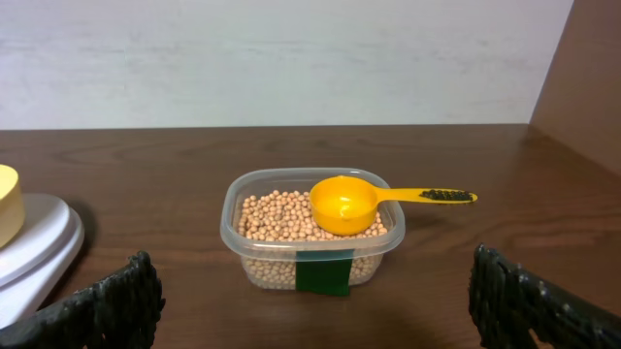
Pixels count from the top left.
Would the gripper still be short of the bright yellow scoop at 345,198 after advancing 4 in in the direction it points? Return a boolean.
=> True
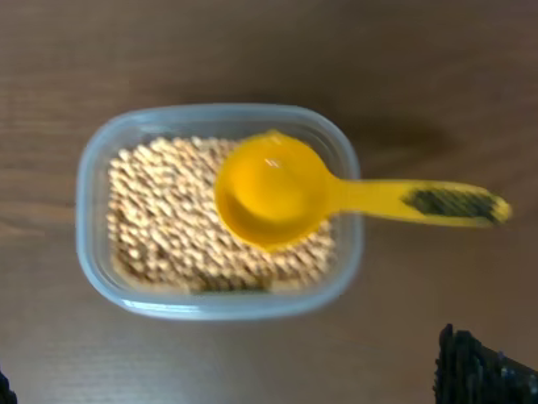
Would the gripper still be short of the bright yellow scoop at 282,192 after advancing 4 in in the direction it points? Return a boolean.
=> True
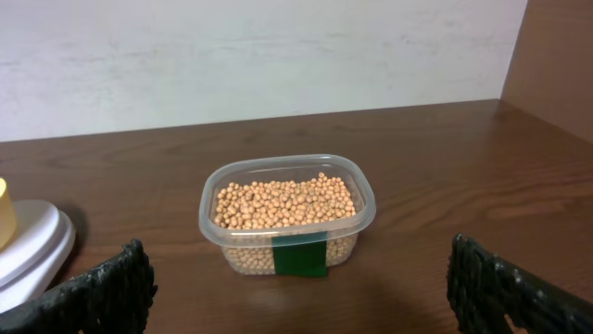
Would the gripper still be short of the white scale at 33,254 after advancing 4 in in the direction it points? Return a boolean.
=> True
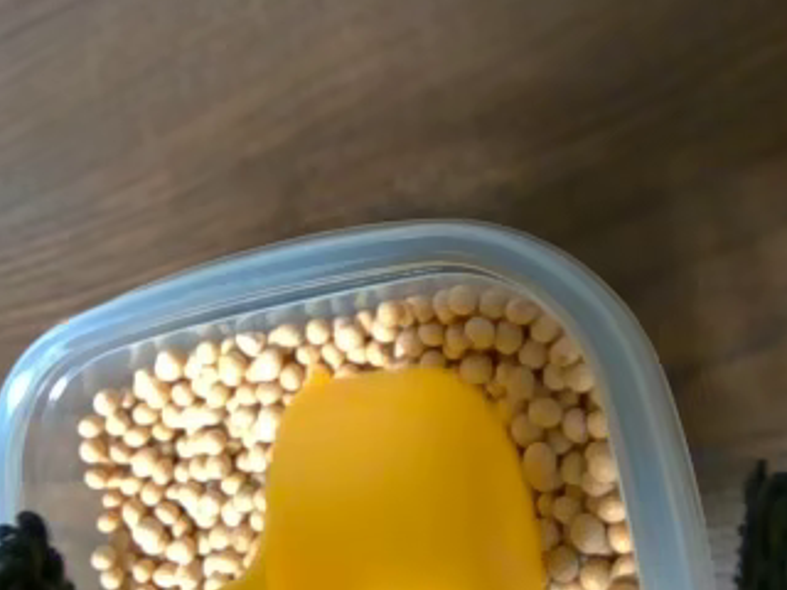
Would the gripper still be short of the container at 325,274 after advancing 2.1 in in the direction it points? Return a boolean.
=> True
